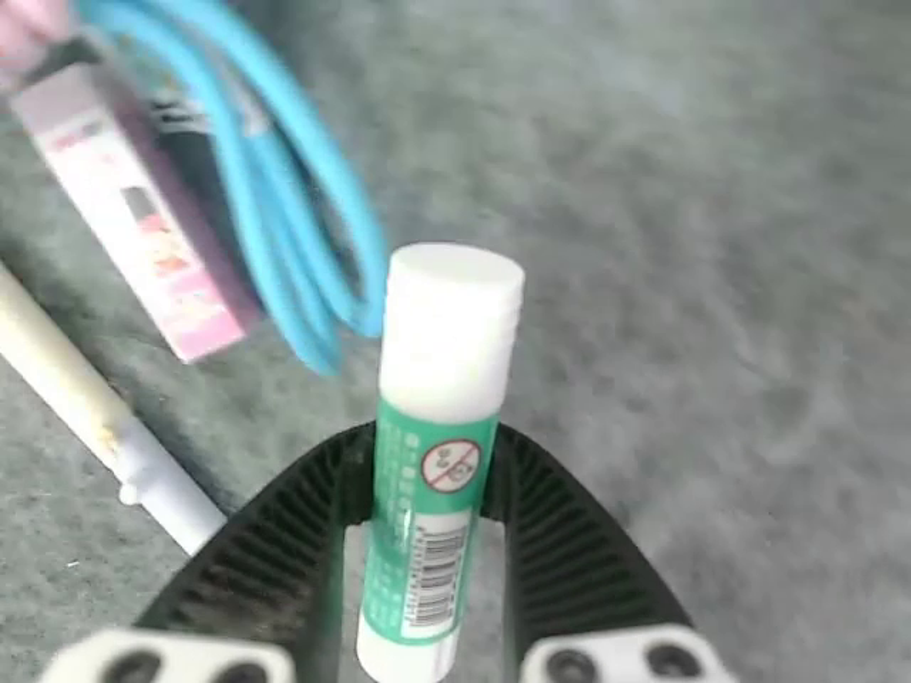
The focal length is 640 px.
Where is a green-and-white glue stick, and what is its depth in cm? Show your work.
Pixel: (434, 429)
Edges: (375, 458), (488, 470)
Size in pixels = √((488 - 375)² + (470 - 458)²) = 114 px
Real size ≈ 2.0 cm
Distance from the camera = focal length × real size / size in pixels = 640 × 2.0 / 114 = 11.2 cm
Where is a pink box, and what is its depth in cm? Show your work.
Pixel: (130, 214)
Edges: (97, 237), (181, 181)
Size in pixels = √((181 - 97)² + (237 - 181)²) = 101 px
Real size ≈ 2.1 cm
Distance from the camera = focal length × real size / size in pixels = 640 × 2.1 / 101 = 13.3 cm
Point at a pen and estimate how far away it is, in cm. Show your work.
Pixel: (86, 413)
Edges: (72, 430), (114, 392)
Size in pixels = √((114 - 72)² + (430 - 392)²) = 57 px
Real size ≈ 1.4 cm
Distance from the camera = focal length × real size / size in pixels = 640 × 1.4 / 57 = 15.7 cm
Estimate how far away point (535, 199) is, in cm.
14.9
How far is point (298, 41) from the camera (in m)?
0.138
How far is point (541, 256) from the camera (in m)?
0.153
